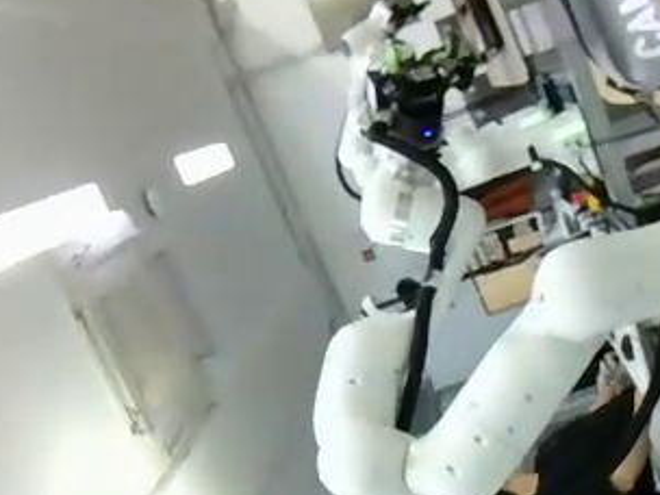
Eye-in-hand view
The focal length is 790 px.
The direct distance between the surface at (90,470) and the surface at (79,294) works out to 0.67 meters.
The depth of the surface at (90,470) is 2.45 meters.
The z-distance from the camera to the surface at (198,200) is 4.19 meters.
The surface at (424,90) has a depth from the camera of 1.09 meters.
The distance between the camera and the surface at (53,209) comes out to 2.86 meters.
The camera depth at the surface at (66,27) is 3.49 meters.
Between the surface at (79,294) and the surface at (354,433), the nearer to the camera turns out to be the surface at (354,433).
